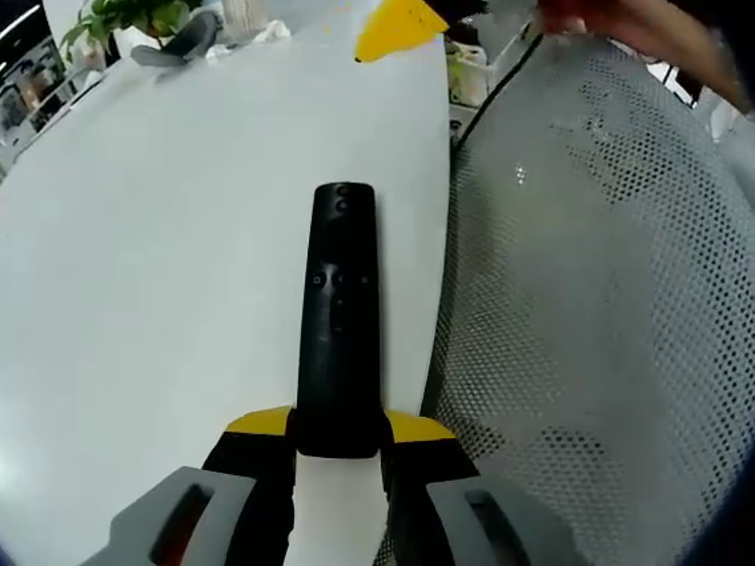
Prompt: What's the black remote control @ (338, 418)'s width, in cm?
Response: About 3.4cm.

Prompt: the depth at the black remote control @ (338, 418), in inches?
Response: About 4.0in.

